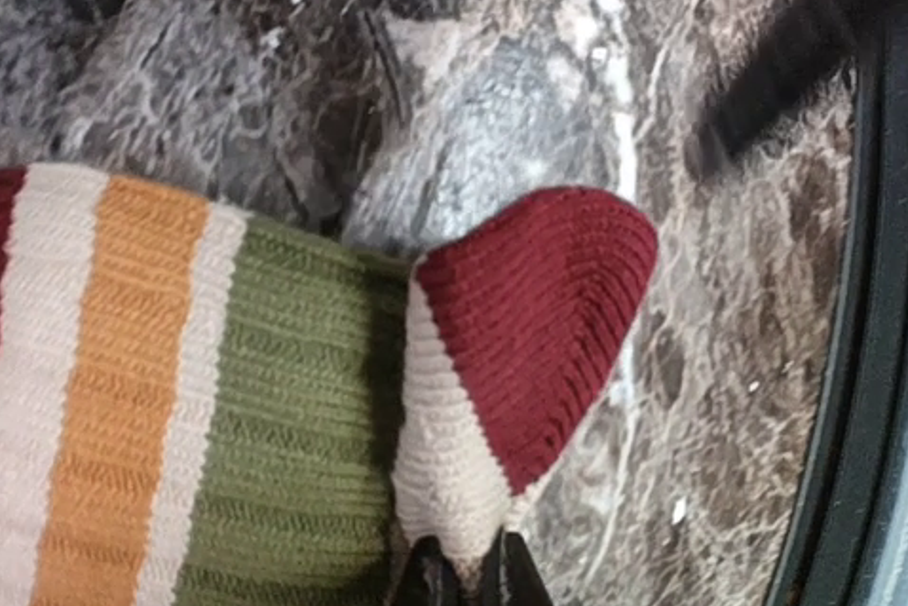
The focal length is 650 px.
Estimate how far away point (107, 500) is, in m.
0.07
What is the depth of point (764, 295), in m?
0.14
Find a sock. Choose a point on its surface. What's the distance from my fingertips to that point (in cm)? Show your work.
Where the fingertips would meet: at (469, 555), depth ≈ 9.0 cm
Sock: at (523, 308), depth ≈ 8.2 cm
Ahead = object depth - fingertip depth = 8.2 - 9.0 = -0.8 cm
Right of the fingertips ≈ 0.6 cm
Down from the fingertips ≈ -4.0 cm
Straight-line distance = √(ahead² + right² + down²) = √((-0.8)² + 0.6² + (-4.0)²) = 4.1 cm
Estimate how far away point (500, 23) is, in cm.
12.0
